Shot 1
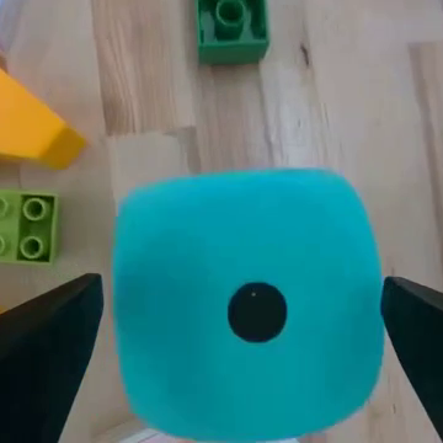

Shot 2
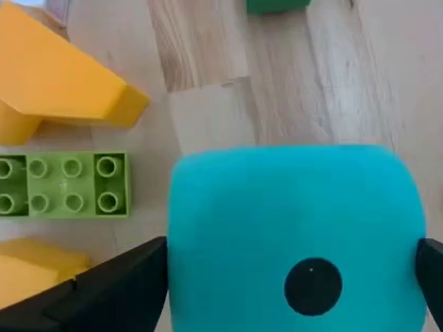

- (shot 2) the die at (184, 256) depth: 3.9 in
